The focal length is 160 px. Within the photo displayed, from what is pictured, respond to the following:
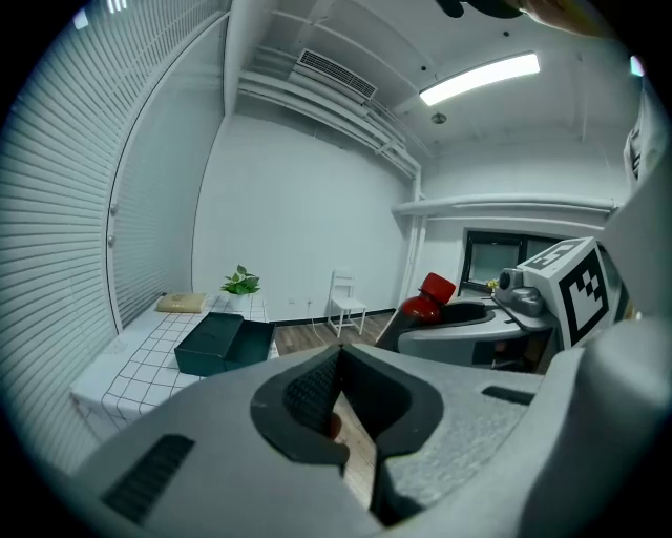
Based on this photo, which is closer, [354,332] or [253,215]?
[253,215]

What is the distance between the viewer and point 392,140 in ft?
6.092

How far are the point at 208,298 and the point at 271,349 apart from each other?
2.093ft

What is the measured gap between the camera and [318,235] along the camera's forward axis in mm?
2116

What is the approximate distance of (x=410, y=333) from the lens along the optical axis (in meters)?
0.113

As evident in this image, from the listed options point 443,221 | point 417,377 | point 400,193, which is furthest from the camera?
point 400,193

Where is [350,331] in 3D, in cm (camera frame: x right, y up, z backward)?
(19.0, -92.2, -220.5)

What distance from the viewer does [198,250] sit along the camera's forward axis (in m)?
1.345

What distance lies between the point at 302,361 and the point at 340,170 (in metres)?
2.505

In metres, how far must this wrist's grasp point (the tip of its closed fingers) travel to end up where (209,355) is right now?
0.412

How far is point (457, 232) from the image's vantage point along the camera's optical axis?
7.121ft

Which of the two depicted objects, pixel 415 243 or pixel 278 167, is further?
pixel 415 243

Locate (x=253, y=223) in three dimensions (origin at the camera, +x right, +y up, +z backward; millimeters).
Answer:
(-962, 517, -1673)

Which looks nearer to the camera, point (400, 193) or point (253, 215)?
point (253, 215)

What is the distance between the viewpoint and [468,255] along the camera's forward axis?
224.0cm

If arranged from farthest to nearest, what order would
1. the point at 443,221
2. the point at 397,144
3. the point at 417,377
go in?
the point at 443,221, the point at 397,144, the point at 417,377

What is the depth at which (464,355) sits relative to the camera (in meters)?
0.082

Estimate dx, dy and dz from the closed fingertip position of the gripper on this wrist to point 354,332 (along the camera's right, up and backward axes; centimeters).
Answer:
(24.1, -87.7, -207.5)

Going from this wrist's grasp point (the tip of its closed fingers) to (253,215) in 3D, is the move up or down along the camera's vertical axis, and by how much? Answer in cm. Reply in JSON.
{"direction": "up", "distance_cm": 65.4}

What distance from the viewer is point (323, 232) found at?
2.146 m

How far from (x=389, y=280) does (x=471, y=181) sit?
7.201 ft

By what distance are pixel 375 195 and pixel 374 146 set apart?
0.781 metres

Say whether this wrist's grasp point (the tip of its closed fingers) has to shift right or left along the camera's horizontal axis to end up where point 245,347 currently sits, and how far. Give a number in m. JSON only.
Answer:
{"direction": "left", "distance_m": 0.328}

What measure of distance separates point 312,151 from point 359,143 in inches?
34.99

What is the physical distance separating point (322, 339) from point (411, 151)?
11.144ft

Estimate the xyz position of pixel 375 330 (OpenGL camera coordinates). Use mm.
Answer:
(592, -966, -2325)

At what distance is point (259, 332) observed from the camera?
0.559 meters
